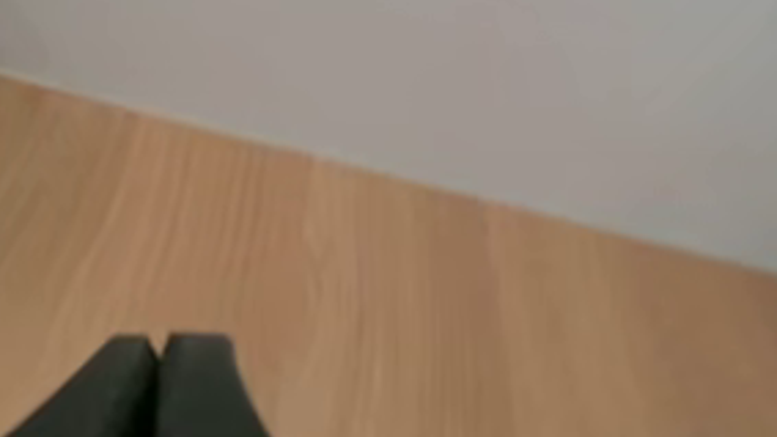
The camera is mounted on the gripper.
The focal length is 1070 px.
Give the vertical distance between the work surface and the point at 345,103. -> approximately 3.0 centimetres
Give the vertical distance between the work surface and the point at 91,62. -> approximately 1.7 centimetres
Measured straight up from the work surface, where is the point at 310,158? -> approximately 0.0 centimetres
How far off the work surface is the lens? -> approximately 24.4 centimetres
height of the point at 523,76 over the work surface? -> approximately 6.6 centimetres
